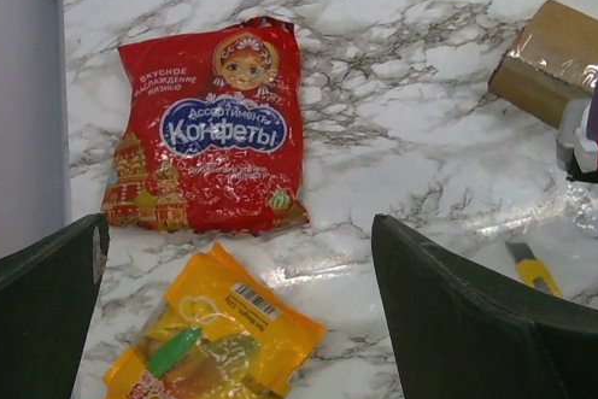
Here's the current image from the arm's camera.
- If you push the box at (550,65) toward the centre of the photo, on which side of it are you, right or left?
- Right.
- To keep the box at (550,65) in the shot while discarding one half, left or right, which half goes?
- Left.
